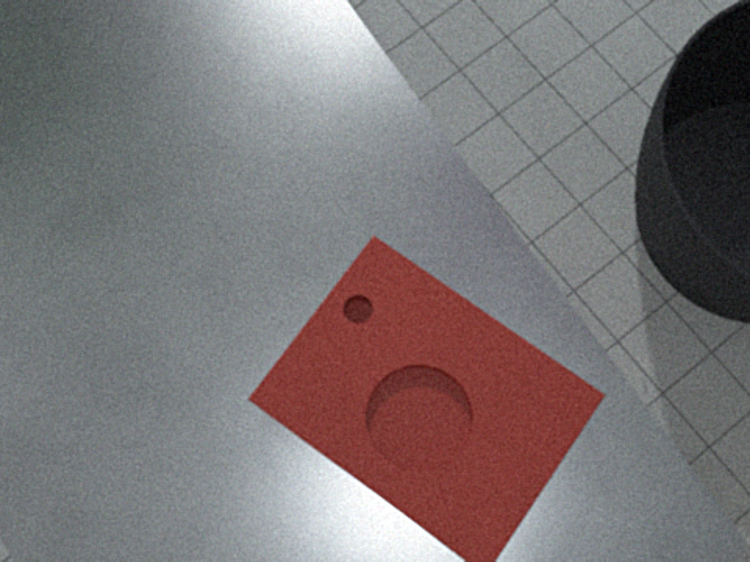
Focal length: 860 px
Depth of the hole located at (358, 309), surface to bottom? 0.7 cm
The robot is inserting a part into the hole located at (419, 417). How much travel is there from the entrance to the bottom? 0.6 cm
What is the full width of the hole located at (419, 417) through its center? 3.3 cm
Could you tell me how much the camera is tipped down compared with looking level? 75 deg
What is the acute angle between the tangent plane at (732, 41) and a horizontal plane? 84 deg
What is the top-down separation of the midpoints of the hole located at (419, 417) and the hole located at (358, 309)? 4.0 cm
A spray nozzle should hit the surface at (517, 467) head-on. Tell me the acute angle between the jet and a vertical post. 0 deg
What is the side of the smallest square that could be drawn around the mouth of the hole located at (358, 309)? 1.0 cm
